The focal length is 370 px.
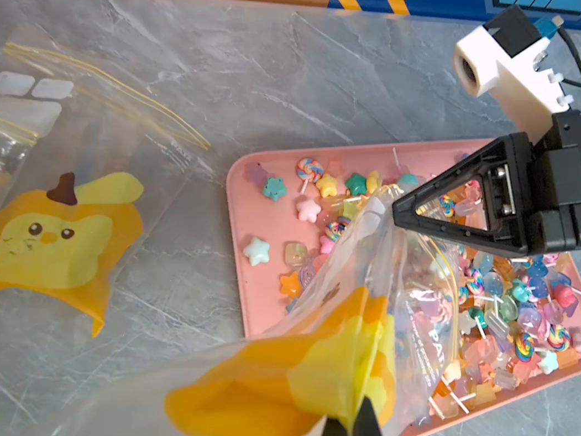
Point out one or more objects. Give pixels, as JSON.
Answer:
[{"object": "ziploc bag", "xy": [294, 373]}]

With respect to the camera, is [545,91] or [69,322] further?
[69,322]

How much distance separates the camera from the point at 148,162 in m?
0.373

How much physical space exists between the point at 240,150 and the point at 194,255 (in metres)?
0.111

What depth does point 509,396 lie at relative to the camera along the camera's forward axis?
1.077ft

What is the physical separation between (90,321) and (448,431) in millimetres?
312

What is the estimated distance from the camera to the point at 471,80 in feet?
0.770

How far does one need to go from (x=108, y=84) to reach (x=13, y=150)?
9.3 centimetres

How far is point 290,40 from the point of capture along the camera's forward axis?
1.515ft

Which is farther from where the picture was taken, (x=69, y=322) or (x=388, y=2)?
(x=388, y=2)

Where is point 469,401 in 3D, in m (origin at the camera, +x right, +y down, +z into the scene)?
(0.166, 0.159, 0.324)

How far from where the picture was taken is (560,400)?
344mm

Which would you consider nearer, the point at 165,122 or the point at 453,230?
the point at 453,230

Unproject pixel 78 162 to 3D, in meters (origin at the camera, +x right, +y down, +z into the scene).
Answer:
(-0.151, -0.039, 0.304)

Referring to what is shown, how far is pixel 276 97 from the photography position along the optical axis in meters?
0.427

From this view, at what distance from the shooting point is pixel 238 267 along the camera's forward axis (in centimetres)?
33.6

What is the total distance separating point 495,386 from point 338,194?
0.768 feet

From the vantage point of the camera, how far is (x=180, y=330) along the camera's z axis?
0.325m
